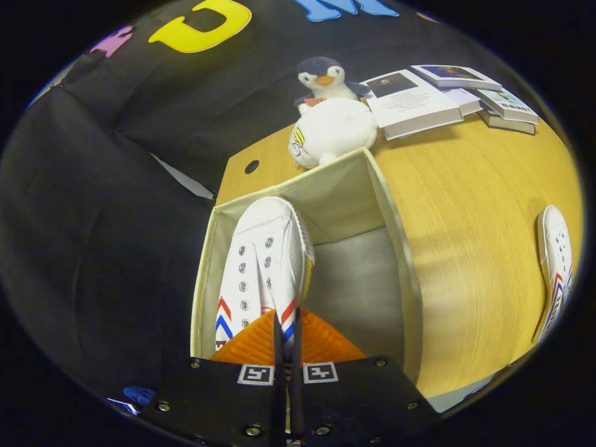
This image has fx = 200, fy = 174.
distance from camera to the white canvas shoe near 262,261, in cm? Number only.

15.1

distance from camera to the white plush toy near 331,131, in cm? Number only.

31.7

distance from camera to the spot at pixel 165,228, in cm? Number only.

71.1

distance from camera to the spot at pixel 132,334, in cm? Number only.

42.3

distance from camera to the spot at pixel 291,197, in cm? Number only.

21.0

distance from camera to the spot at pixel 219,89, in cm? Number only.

50.9

